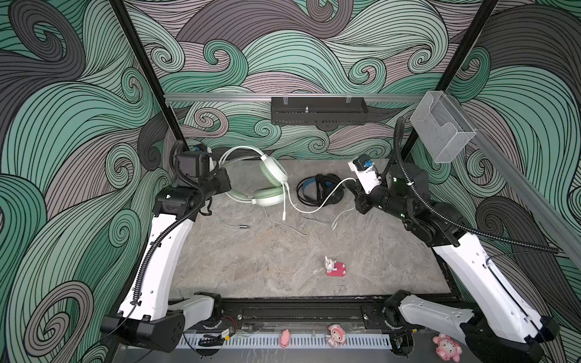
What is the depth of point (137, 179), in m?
0.842
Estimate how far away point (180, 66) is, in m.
0.895
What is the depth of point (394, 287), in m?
0.822
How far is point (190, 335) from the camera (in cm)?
71.5
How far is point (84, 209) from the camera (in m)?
0.620
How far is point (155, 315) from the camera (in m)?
0.372
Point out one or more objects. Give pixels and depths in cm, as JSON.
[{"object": "small pink figure toy", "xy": [285, 337], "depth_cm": 70.5}, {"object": "black base rail", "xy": [376, 309], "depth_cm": 75.9}, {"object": "pink white doll toy", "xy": [336, 337], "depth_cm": 68.5}, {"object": "pink pig plush toy", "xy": [444, 342], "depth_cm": 67.5}]
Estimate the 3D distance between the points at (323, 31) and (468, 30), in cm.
52.6
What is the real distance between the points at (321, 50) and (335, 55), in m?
0.061
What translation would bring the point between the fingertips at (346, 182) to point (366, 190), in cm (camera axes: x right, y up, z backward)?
2.1, -1.7, 10.3
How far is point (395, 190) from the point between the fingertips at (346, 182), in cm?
19.2
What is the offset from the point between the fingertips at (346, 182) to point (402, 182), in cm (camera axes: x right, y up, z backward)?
5.5, 0.4, 20.5
